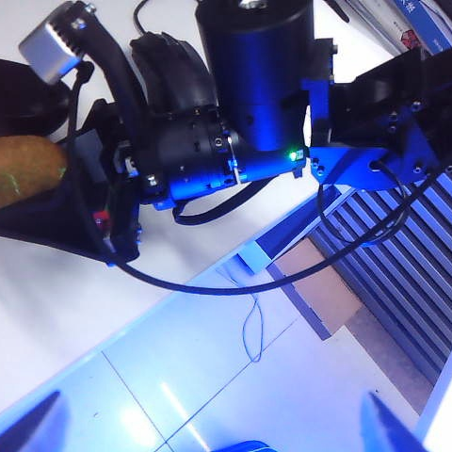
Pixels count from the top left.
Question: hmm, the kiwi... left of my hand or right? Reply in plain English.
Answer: Left, as far as I can tell.

